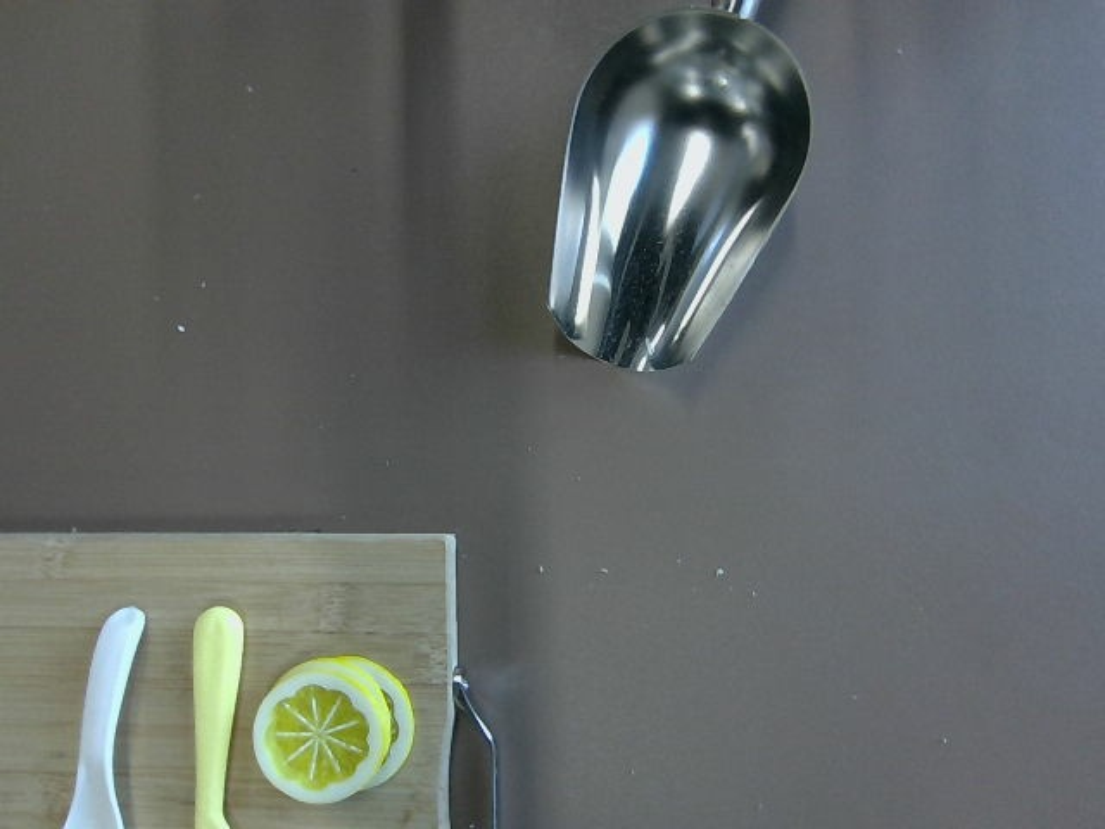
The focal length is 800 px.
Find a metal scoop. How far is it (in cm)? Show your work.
Position in the image: (688, 142)
Endpoints: (567, 159), (786, 205)
Span in the image = √((786 - 567)² + (205 - 159)²) = 224 px
Real span ≈ 9.2 cm
Distance = focal length × real span / span in the image = 800 × 9.2 / 224 = 32.9 cm
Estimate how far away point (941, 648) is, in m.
0.350
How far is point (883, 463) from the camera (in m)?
0.354
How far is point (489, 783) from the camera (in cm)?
36.3
